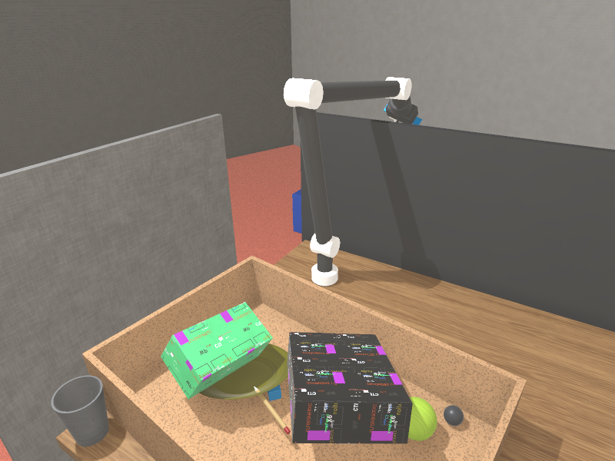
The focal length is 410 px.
Operator: In terms of distance from the camera, does the cup at pixel (87,418) exceed the spot at pixel (263,286)?
a) Yes
b) No
Robot: b) No
Operator: How much distance separates the camera from the block at pixel (274,393)?
a) 116.0 inches
b) 29.2 inches
c) 231.0 inches
d) 58.2 inches
Robot: b) 29.2 inches
Operator: How long would a straight line from the box at pixel (214,348) to the block at pixel (274,393) be?
a) 5.6 inches
b) 9.5 inches
Robot: a) 5.6 inches
Operator: depth from camera for the ball at pixel (453,415)
a) 52.5 inches
b) 27.0 inches
Robot: b) 27.0 inches
Operator: Tell me whether the spot at pixel (439,359) is closer to the camera than the spot at pixel (266,257).
a) No
b) Yes
Robot: b) Yes
Operator: What's the distance to the box at pixel (214,348) from the camera position?
a) 55.7 inches
b) 113.1 inches
c) 229.5 inches
d) 27.5 inches
Robot: d) 27.5 inches
